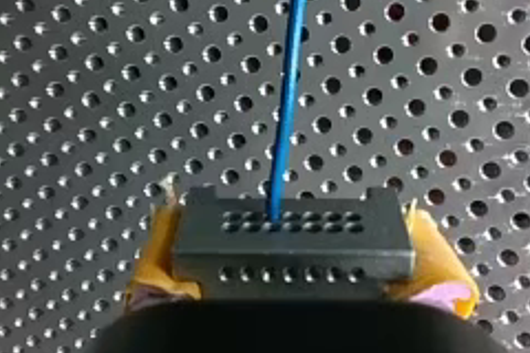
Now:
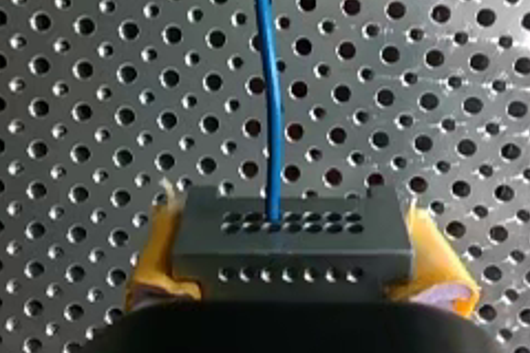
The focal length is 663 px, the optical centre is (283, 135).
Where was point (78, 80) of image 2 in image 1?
[163, 91]
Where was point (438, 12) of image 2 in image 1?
[520, 80]
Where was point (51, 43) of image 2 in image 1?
[143, 53]
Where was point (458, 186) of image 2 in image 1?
[511, 250]
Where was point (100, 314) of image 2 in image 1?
hidden
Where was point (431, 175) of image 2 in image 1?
[484, 237]
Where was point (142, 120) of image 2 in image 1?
[215, 136]
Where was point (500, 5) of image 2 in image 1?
out of view
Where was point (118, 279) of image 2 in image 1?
hidden
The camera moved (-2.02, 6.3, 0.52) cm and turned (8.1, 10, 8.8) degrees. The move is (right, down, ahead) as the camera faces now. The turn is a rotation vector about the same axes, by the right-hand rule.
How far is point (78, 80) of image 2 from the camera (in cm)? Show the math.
Match in image 1: (163, 91)
Lens distortion: small
Corrected for the turn = (163, 91) rotated by (-8.1, -10, -8.8) degrees = (40, 214)
Parallax in y = 214 - 80 = 134 px
Pixels from centre = 214 - 135 = 79 px
Depth = (focal length × move down - pixels from centre × move ahead) / parallax = (663 × 6.3 - 79 × 0.52) / 134 = (4176.9 - 41.08) / 134 = 4135.82 / 134 = 30.9 cm
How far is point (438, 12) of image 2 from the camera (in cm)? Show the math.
Match in image 1: (520, 80)
Lens distortion: small
Corrected for the turn = (520, 80) rotated by (-8.1, -10, -8.8) degrees = (392, 149)
Parallax in y = 149 - 12 = 137 px
Pixels from centre = 149 - 135 = 14 px
Depth = (focal length × move down - pixels from centre × move ahead) / parallax = (663 × 6.3 - 14 × 0.52) / 137 = (4176.9 - 7.28) / 137 = 4169.62 / 137 = 30.4 cm
